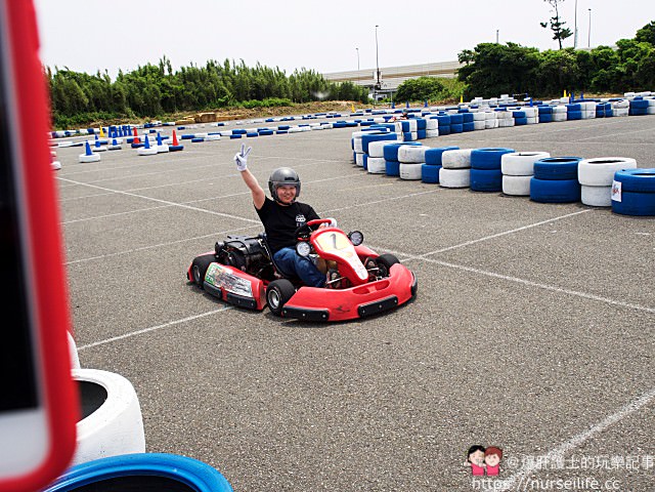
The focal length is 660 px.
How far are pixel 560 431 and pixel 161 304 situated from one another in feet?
12.4

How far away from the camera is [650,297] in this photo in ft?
16.8

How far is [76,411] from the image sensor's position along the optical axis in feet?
1.70

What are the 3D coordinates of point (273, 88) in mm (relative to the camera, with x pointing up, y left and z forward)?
(13758, 4705, 58219)

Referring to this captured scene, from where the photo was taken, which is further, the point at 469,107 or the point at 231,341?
the point at 469,107

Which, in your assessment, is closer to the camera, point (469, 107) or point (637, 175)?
point (637, 175)

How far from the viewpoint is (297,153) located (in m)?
20.0

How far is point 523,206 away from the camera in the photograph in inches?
362

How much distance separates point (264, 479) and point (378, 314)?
231cm

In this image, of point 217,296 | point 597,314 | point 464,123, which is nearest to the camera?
point 597,314

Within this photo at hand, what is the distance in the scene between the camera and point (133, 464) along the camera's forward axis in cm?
231

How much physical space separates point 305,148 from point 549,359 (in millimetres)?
18104

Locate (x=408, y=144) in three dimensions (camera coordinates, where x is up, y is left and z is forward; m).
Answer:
(2.06, -1.64, 13.44)

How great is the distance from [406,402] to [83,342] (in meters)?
2.74

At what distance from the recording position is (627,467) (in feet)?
9.66

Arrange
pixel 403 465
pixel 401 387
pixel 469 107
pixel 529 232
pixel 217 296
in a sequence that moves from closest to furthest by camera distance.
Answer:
pixel 403 465 → pixel 401 387 → pixel 217 296 → pixel 529 232 → pixel 469 107

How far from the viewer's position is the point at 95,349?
197 inches

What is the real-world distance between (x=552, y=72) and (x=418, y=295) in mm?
44834

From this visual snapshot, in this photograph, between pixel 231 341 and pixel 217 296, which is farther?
pixel 217 296

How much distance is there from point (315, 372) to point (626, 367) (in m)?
1.88

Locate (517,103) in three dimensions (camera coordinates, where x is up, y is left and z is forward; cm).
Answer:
(874, -1162, 4069)

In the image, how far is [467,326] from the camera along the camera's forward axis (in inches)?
190

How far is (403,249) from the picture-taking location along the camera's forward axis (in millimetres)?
7285
